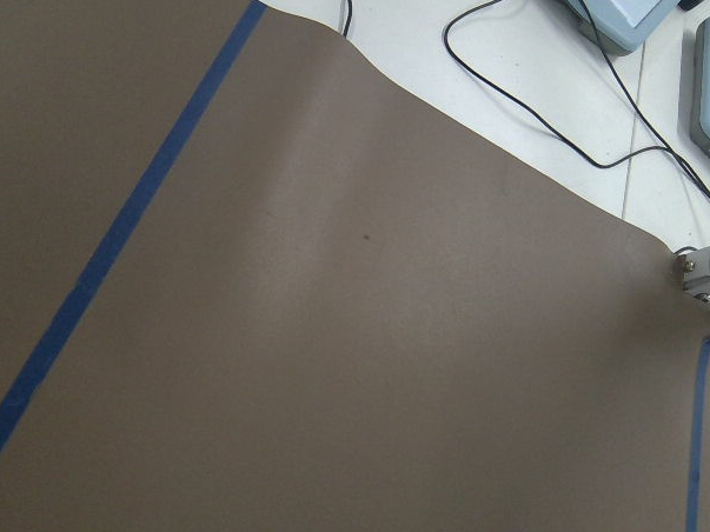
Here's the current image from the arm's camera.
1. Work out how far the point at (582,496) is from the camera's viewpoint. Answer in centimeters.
32.8
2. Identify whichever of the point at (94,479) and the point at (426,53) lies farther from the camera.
point at (426,53)
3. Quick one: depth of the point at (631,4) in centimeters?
65.9
